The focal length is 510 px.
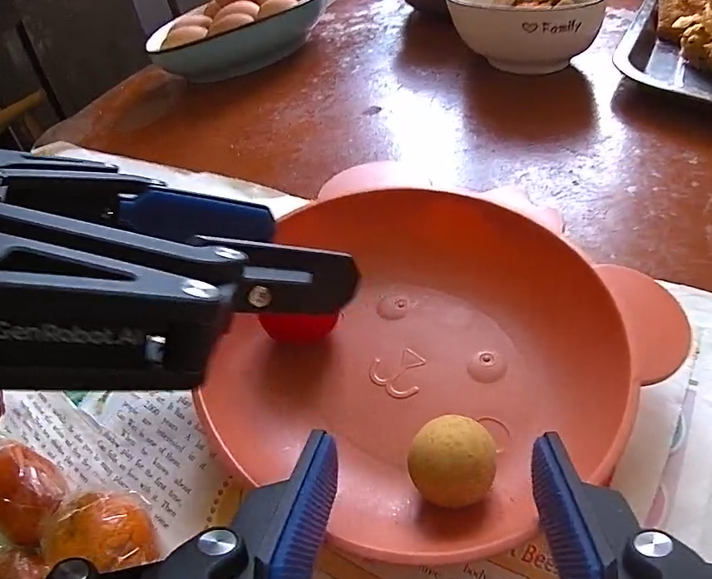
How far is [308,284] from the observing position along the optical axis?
134 millimetres

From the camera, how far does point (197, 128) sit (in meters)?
0.370

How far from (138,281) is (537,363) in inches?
5.06

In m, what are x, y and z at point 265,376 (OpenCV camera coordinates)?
(-0.034, 0.031, 0.184)

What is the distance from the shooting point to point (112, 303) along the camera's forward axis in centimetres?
7.9

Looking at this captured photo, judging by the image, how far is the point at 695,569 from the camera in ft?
0.188

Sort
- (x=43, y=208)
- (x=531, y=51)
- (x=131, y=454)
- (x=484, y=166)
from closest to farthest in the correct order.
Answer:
(x=43, y=208) → (x=131, y=454) → (x=484, y=166) → (x=531, y=51)

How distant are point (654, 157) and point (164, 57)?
395mm

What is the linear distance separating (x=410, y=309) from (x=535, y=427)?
6.8cm

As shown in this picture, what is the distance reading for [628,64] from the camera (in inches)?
10.84

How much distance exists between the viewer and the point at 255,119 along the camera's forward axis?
1.165 ft

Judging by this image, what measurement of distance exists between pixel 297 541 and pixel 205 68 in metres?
0.422

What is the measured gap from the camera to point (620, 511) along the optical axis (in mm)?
80

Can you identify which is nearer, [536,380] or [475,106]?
[536,380]

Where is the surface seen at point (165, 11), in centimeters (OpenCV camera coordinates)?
(-35.4, -49.0, 76.6)

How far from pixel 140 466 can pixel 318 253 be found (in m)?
0.114

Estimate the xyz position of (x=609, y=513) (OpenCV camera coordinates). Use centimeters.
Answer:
(4.6, 4.2, 7.9)

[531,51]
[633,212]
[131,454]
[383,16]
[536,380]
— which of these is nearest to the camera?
[536,380]

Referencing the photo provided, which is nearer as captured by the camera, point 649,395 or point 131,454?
point 649,395

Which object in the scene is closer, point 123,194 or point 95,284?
point 95,284

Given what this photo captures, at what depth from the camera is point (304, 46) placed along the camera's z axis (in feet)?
1.474

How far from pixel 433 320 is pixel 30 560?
178mm

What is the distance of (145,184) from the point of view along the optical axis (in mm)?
166
